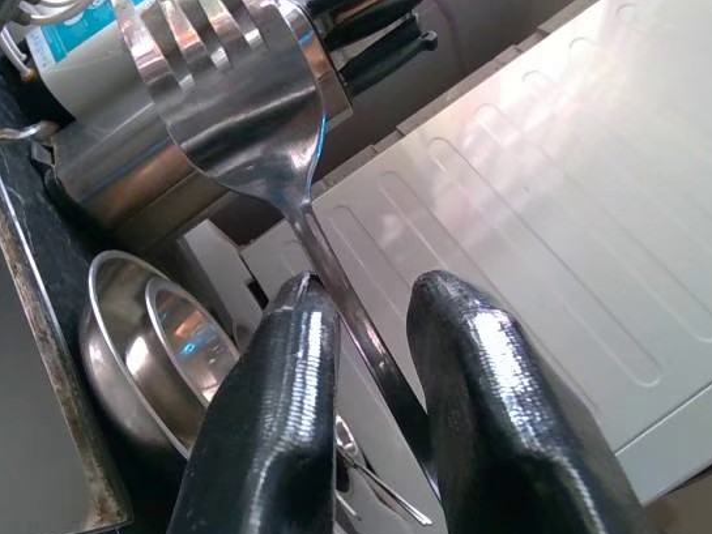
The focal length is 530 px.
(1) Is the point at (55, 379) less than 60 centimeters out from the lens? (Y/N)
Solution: Y
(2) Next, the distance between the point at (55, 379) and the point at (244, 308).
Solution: 43.7 centimeters
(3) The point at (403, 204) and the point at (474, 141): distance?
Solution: 14.1 centimeters
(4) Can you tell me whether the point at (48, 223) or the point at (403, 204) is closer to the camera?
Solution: the point at (48, 223)
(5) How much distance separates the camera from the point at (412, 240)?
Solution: 71.9 centimeters
